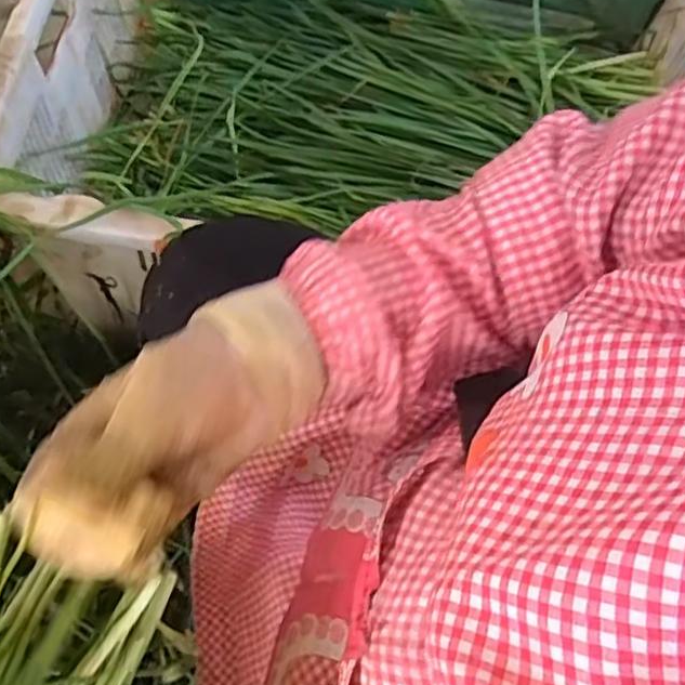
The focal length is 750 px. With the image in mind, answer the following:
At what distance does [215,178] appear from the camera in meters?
0.732

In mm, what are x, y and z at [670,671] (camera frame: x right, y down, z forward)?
(76, 76, 182)

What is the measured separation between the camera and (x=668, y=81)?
799mm

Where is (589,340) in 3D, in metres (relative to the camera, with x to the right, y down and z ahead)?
(0.080, -0.001, 0.251)

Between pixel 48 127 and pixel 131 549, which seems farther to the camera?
pixel 48 127

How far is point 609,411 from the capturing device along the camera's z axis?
0.231 meters

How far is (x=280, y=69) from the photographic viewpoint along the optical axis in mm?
795

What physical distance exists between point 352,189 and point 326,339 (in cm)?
41.2

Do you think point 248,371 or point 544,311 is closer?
point 248,371

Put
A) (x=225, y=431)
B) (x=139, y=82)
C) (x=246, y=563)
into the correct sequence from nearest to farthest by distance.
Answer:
(x=225, y=431)
(x=246, y=563)
(x=139, y=82)

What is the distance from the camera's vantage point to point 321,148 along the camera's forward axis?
73.6cm

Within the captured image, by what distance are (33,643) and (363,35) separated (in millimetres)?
711

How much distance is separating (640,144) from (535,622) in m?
0.207

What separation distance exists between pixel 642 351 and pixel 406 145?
0.554 metres

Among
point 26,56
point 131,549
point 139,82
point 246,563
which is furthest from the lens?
point 139,82

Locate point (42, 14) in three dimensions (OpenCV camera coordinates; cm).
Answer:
(-26.4, -28.9, 63.0)

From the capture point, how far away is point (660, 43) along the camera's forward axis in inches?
32.68

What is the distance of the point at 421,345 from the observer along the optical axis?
33.6 cm

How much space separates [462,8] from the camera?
2.727 feet

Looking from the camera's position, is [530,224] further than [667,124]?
Yes

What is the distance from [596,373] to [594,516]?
2.12 inches

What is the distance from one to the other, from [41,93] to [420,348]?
1.603ft

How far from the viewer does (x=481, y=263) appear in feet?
1.107
